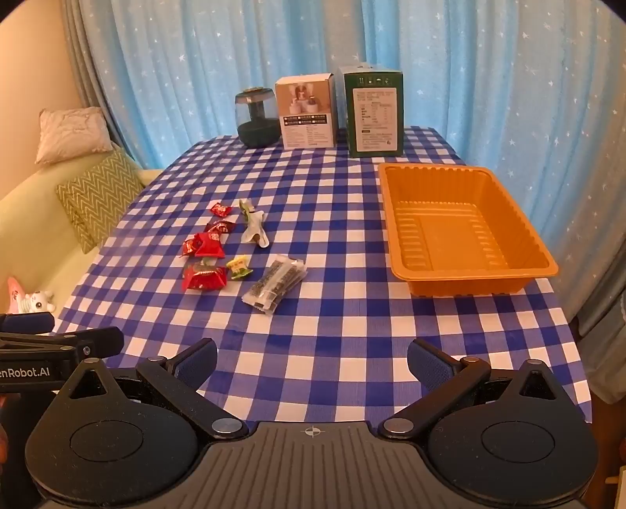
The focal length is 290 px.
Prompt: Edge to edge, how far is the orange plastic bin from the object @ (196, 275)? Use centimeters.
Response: 21.3

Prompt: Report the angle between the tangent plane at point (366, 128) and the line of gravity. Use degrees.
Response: 2

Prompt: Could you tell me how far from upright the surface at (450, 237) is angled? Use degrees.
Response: 89

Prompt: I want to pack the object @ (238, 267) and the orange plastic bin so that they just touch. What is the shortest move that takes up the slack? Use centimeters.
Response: 18.5

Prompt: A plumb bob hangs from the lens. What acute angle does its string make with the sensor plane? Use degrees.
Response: 42

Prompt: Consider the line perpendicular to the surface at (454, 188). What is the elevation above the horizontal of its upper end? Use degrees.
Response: 16

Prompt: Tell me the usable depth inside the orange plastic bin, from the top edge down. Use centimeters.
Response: 6.5

